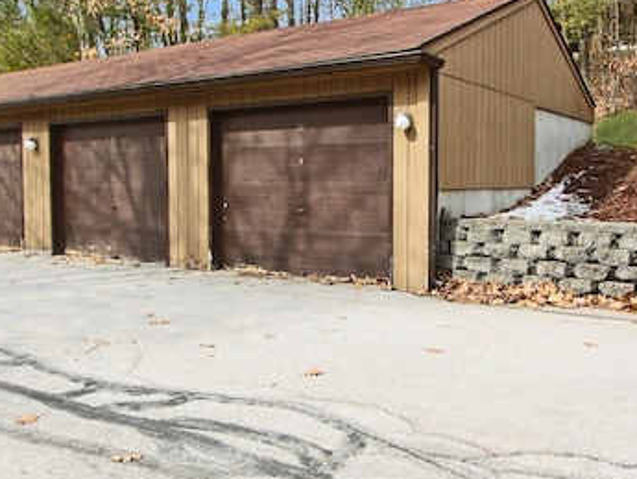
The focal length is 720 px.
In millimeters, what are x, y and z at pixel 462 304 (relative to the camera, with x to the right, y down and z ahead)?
(1535, 687, 7484)

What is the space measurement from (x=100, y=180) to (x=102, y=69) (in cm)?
365

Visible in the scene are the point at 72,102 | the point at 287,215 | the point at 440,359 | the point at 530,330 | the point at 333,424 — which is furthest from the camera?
the point at 72,102

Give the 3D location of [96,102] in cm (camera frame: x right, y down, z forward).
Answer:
(-347, -214, 1202)

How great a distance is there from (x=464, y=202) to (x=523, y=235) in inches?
53.1

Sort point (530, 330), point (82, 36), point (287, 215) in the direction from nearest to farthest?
1. point (530, 330)
2. point (287, 215)
3. point (82, 36)

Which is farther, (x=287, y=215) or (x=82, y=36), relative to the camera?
(x=82, y=36)

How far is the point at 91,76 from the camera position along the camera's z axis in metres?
13.9

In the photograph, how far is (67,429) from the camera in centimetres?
364

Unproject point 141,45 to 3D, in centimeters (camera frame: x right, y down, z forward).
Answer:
(-557, -613, 2415)

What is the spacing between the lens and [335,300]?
25.2 ft

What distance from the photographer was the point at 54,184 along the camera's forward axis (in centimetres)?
1290

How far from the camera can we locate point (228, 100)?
10.2 m

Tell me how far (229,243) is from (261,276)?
38.7 inches

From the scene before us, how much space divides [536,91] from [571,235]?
4.87 metres

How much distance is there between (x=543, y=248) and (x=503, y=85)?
346 cm

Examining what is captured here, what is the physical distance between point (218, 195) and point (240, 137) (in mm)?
891

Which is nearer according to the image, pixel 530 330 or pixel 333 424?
pixel 333 424

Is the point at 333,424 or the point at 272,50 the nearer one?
the point at 333,424

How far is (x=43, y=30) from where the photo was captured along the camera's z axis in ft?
76.1

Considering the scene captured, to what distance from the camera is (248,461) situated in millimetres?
3163

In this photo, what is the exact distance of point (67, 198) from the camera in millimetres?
12884

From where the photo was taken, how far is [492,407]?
12.6 feet
